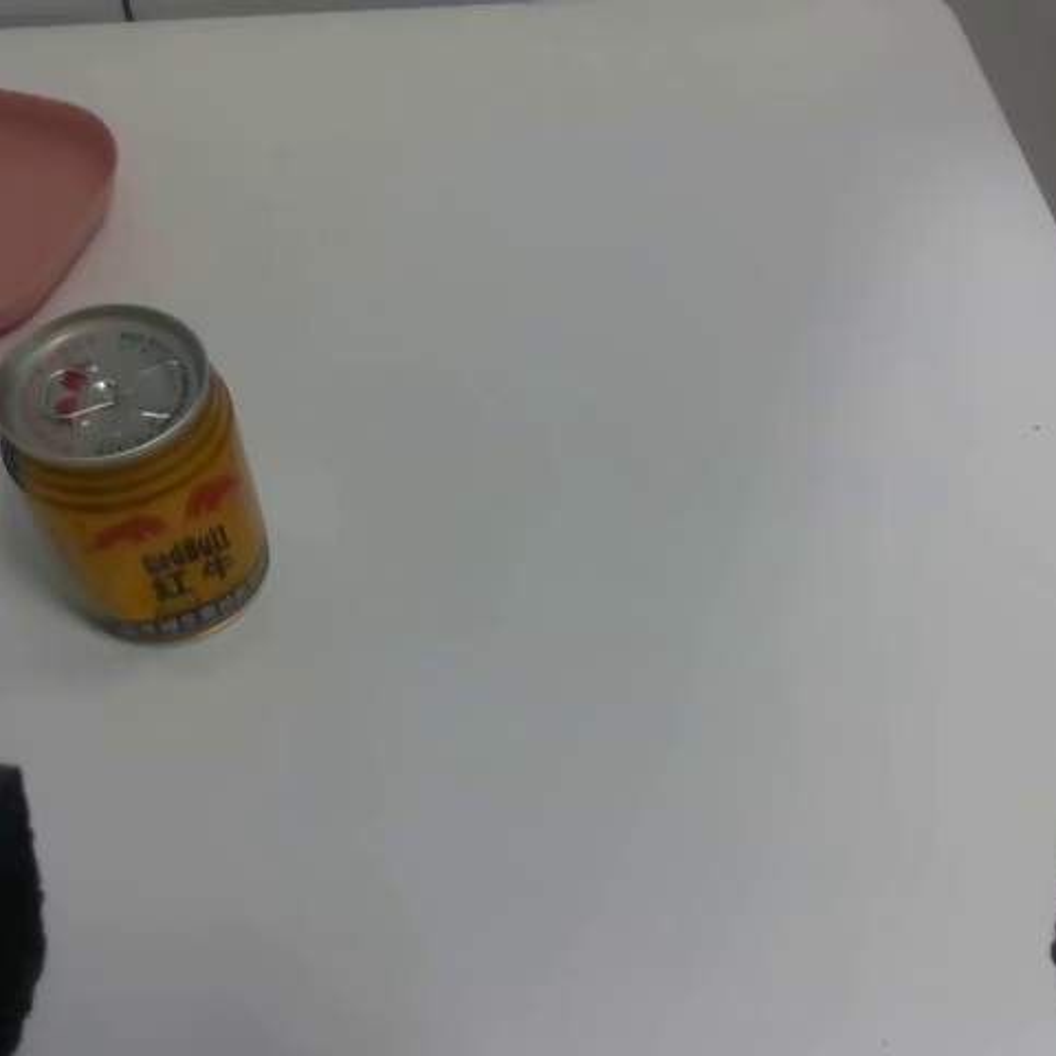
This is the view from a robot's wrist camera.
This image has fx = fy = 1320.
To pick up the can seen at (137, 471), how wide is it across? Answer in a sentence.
That'd be about 6.3 cm.

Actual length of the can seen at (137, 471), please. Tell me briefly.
Around 10.6 cm, longest side.

